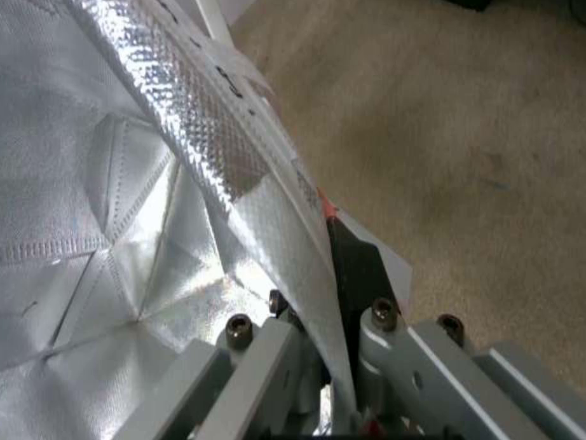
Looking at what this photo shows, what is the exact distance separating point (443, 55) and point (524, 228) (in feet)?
1.469

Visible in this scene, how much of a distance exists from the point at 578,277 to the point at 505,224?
0.432 feet

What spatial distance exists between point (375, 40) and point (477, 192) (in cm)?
52.3

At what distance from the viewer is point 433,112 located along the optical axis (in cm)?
79.6

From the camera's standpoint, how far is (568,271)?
1.791ft

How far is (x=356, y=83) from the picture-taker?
940 millimetres

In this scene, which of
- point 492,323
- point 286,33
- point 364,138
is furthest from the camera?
point 286,33

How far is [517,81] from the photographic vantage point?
0.744 m

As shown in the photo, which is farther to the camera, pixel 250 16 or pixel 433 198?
pixel 250 16

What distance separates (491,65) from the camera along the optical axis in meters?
0.790

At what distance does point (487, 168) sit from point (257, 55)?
86.9 cm

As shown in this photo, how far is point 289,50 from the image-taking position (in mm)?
1136

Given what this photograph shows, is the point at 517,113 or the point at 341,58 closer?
the point at 517,113

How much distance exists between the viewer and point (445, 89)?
81.2 centimetres

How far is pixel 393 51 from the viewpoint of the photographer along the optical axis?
36.95 inches

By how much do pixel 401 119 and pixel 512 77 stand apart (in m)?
0.274

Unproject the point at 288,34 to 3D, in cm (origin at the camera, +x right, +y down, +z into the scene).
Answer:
(-1.6, -53.2, 117.7)

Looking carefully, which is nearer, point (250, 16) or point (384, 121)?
point (384, 121)

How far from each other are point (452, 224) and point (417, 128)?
0.766 feet

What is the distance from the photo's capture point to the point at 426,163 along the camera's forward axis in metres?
0.741

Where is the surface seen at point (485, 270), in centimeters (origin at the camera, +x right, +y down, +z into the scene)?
(38.0, 7.5, 59.4)

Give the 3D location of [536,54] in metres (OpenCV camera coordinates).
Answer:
(0.612, -0.312, 0.755)

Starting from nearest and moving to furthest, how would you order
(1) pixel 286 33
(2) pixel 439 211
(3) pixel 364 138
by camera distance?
1. (2) pixel 439 211
2. (3) pixel 364 138
3. (1) pixel 286 33
